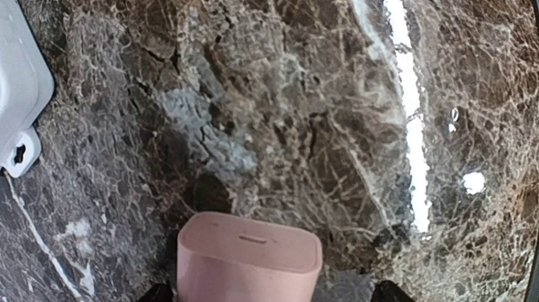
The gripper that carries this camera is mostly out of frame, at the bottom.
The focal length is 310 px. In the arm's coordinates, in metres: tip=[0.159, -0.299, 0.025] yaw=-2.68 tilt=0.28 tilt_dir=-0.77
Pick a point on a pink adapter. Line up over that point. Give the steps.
Pink adapter: pixel (248, 271)
Spot straight below the gripper: (277, 301)
Error right in the picture ≈ -0.007 m
Error up in the picture ≈ 0.020 m
Picture right, in the arm's axes = (cos(yaw), sin(yaw)) = (cos(-2.68), sin(-2.68)) = (-0.895, -0.445)
Picture up, in the arm's axes = (-sin(yaw), cos(yaw)) = (0.445, -0.895)
Move = error right × picture right + error up × picture up = -0.007 × (-0.895, -0.445) + 0.020 × (0.445, -0.895) = (0.015, -0.015) m
Goal = tip + move = (0.159, -0.299) + (0.015, -0.015) = (0.174, -0.314) m
Distance to move = √(0.015² + (-0.015)²) = 0.021 m
Lined up to begin with (within 0.02 m)? 0.021 ≥ 0.02, so no
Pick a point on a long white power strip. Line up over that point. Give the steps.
Long white power strip: pixel (18, 78)
Spot straight below the gripper: (277, 301)
Error right in the picture ≈ -0.086 m
Error up in the picture ≈ 0.075 m
Picture right, in the arm's axes = (cos(yaw), sin(yaw)) = (cos(-2.68), sin(-2.68)) = (-0.895, -0.445)
Picture up, in the arm's axes = (-sin(yaw), cos(yaw)) = (0.445, -0.895)
Move = error right × picture right + error up × picture up = -0.086 × (-0.895, -0.445) + 0.075 × (0.445, -0.895) = (0.110, -0.029) m
Goal = tip + move = (0.159, -0.299) + (0.110, -0.029) = (0.269, -0.328) m
Distance to move = √(0.110² + (-0.029)²) = 0.114 m
Lined up to begin with (within 0.02 m)? 0.114 ≥ 0.02, so no
